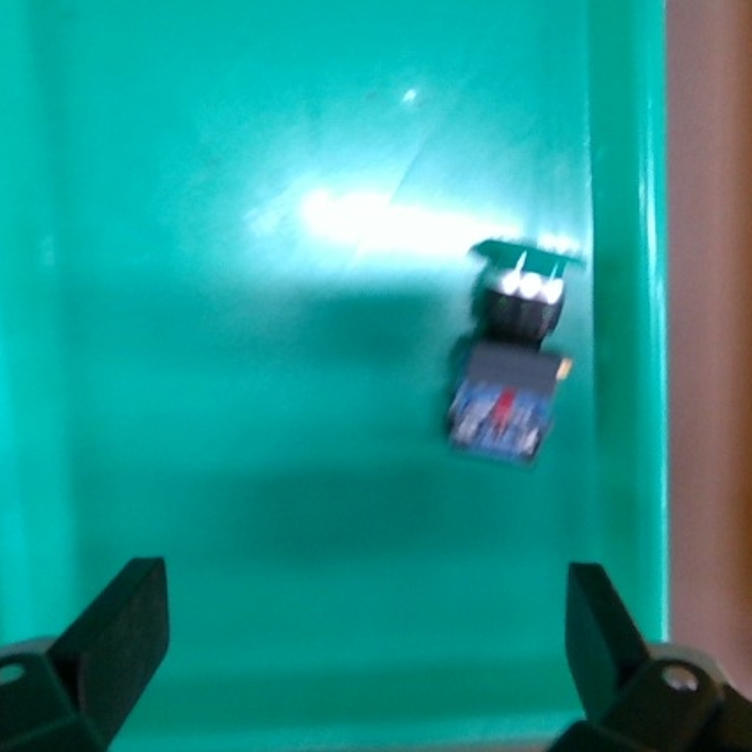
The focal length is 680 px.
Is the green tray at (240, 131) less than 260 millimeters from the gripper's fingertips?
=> yep
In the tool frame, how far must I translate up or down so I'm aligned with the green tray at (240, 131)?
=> up: 124 millimeters
